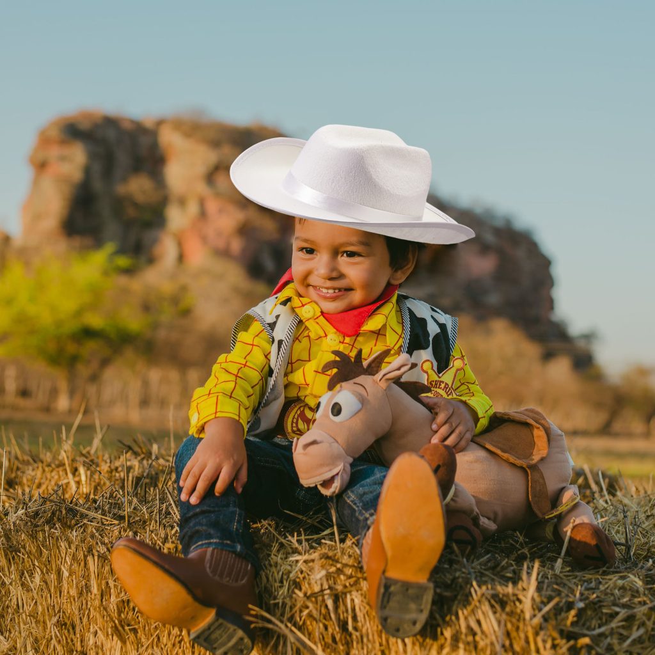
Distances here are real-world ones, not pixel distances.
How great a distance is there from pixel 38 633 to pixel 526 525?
1638 millimetres

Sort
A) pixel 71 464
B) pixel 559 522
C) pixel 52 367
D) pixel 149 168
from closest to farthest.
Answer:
pixel 559 522, pixel 71 464, pixel 52 367, pixel 149 168

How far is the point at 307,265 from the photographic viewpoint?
7.79 ft

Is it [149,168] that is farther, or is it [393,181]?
[149,168]

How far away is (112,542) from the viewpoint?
2.28m

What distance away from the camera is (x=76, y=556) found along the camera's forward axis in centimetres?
231

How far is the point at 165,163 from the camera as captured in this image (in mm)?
42469

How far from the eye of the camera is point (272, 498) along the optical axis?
2.27 meters

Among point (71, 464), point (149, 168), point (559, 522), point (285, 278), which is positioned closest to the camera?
point (559, 522)

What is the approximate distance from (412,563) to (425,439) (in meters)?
0.59

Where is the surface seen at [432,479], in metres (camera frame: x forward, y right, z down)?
(1.56, 0.23, 0.34)

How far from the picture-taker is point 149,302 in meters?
27.0

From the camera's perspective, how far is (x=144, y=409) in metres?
19.2

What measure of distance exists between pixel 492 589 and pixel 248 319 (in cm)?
126

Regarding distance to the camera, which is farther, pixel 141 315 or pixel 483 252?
pixel 483 252

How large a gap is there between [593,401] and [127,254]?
83.6 feet

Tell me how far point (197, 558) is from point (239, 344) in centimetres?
83

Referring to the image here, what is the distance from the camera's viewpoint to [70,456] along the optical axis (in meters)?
3.53

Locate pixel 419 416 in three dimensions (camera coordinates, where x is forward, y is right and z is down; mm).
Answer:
(2109, 275, 266)

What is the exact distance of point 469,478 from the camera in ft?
6.75

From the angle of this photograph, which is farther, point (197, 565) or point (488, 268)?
point (488, 268)

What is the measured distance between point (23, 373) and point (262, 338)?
69.2ft

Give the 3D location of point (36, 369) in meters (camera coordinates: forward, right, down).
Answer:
(21.91, -8.99, 1.30)
